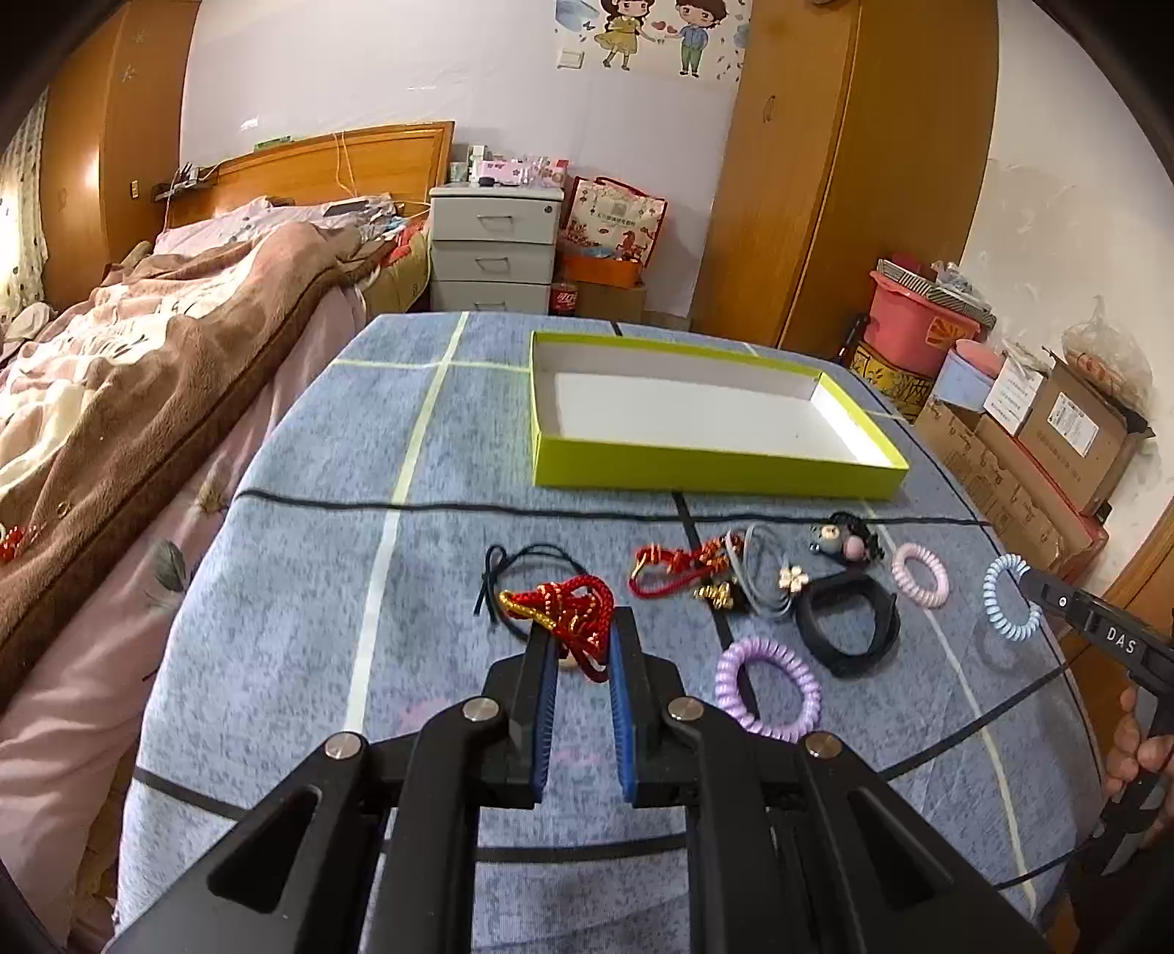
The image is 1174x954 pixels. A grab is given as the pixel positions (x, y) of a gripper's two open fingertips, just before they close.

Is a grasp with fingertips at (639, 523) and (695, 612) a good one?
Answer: Yes

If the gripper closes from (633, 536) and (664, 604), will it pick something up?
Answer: Yes

